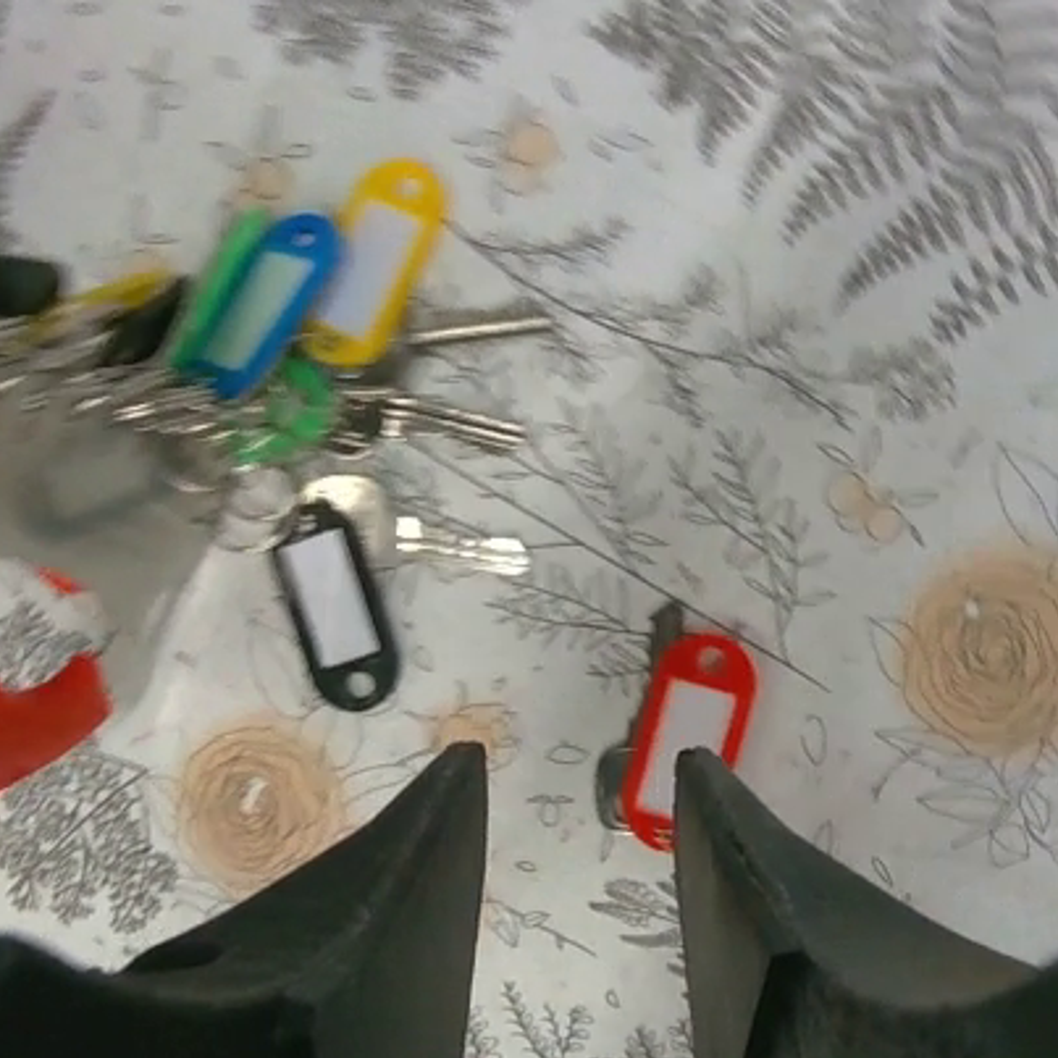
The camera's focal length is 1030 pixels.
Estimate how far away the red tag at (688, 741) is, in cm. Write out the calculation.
Physical size ≈ 2.2 cm
Edge pixels: (641, 729), (740, 755)
Size in the image = √((740 - 641)² + (755 - 729)²) = 102 px
Distance = focal length · physical size / size in the image = 1030 · 2.2 / 102 = 22.2 cm
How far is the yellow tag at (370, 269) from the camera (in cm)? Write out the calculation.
Physical size ≈ 5.0 cm
Edge pixels: (329, 366), (417, 161)
Size in the image = √((417 - 329)² + (366 - 161)²) = 223 px
Distance = focal length · physical size / size in the image = 1030 · 5.0 / 223 = 23.1 cm
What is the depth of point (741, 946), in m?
0.083
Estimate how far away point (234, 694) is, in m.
0.241
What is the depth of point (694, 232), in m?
0.225
